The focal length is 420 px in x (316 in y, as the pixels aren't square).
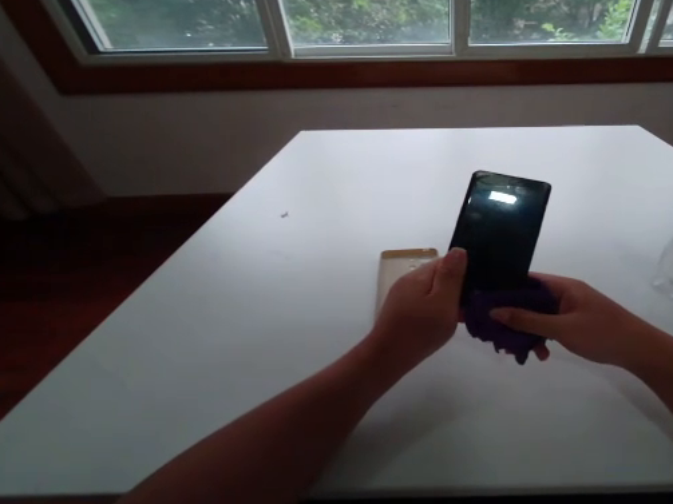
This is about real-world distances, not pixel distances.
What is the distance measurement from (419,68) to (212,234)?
151.4cm

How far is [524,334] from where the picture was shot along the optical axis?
32.6 cm

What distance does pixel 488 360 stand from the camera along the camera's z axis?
40.0 centimetres

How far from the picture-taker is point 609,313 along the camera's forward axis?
0.292 m

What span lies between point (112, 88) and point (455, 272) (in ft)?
6.975

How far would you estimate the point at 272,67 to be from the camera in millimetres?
1730

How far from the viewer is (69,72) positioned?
6.187 feet

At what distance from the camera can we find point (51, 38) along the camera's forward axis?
5.781ft

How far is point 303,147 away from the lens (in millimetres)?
1063

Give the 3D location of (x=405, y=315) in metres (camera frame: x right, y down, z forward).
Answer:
(0.056, 0.066, 0.332)

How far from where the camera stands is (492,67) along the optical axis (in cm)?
164.5

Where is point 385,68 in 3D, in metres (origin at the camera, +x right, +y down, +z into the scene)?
(0.212, -1.057, 1.721)

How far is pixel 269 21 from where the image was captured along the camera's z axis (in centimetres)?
153.7

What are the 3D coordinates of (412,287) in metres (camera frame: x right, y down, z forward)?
(0.064, 0.039, 0.343)
